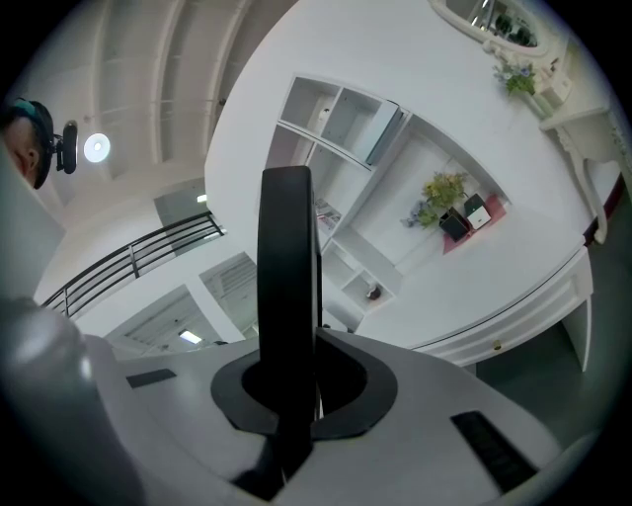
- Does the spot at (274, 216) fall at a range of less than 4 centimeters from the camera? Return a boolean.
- false
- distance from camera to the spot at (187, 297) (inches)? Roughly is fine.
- 76 inches
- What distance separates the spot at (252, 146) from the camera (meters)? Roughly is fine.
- 1.24 meters
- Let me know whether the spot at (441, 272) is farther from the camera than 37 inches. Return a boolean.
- false
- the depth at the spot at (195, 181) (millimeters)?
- 3441 millimeters
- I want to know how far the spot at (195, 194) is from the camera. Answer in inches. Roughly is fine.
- 145 inches
